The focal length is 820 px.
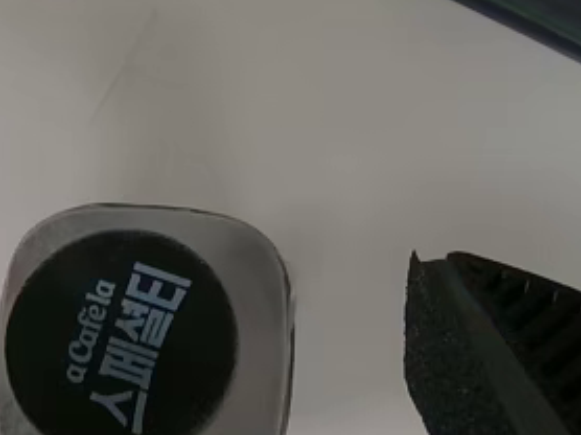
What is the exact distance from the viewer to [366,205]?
1.018 feet

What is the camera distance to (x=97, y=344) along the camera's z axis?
130mm

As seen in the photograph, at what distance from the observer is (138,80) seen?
1.020 feet

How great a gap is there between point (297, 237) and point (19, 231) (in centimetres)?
10.3

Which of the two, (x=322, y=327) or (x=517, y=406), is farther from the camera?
(x=322, y=327)

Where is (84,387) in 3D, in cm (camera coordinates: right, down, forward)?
(-3.3, 2.7, 12.9)

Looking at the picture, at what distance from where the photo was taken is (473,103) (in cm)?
32.3

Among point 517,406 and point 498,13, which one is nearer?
point 517,406

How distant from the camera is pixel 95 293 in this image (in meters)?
0.131

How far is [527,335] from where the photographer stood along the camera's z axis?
9.9 cm

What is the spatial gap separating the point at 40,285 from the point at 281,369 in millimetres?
62

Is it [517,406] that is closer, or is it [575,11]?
[517,406]

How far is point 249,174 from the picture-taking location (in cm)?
30.8

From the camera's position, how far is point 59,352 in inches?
5.11

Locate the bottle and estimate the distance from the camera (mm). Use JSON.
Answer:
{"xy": [122, 350], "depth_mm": 130}

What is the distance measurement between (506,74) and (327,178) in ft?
0.268

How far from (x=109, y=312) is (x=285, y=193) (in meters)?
0.181

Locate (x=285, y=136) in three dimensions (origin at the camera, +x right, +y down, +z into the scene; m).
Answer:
(-0.003, -0.030, 0.313)
